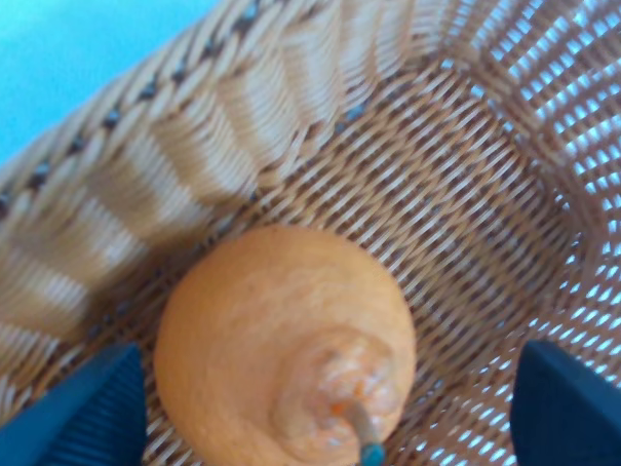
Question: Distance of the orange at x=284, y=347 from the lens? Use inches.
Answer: 6.4 inches

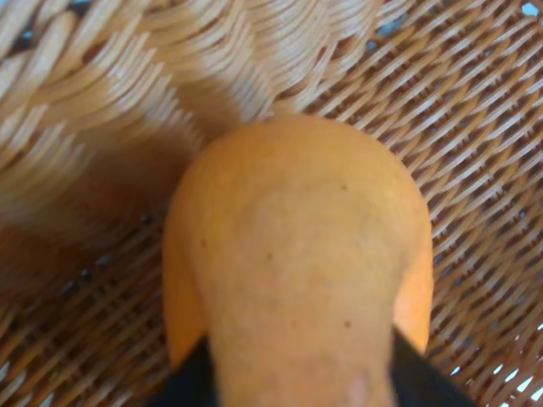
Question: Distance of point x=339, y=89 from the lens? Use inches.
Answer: 6.7 inches

